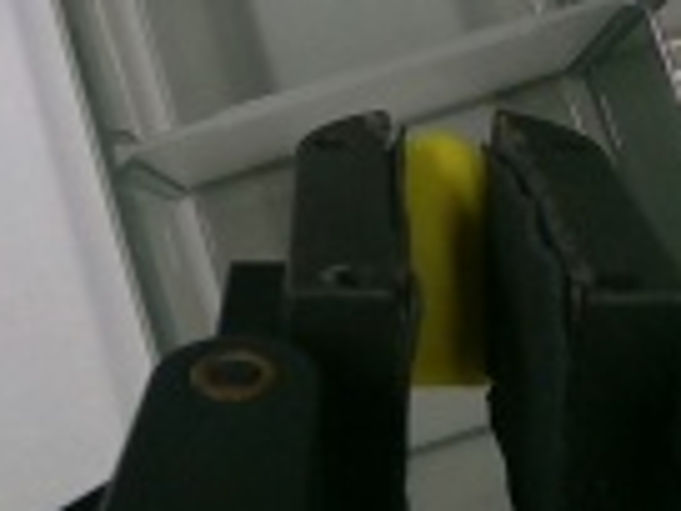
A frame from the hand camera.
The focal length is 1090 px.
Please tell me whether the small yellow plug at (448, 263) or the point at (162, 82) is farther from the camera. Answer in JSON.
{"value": "point at (162, 82)"}
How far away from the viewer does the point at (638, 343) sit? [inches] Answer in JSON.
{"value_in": 2.8}
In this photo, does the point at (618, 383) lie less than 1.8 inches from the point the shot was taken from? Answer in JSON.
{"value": false}
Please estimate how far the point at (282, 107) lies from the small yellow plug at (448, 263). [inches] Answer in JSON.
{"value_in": 1.6}
